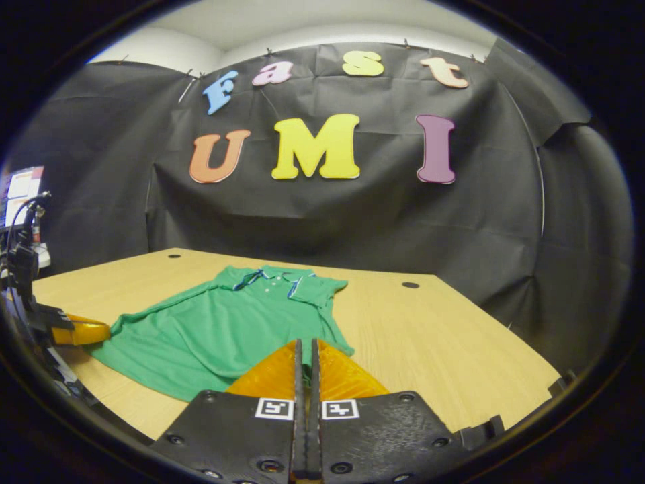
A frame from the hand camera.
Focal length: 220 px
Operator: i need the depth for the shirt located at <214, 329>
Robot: About 12.2 inches
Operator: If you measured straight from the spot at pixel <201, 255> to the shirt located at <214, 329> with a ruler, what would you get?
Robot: About 22.3 inches
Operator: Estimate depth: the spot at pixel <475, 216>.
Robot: About 24.8 inches
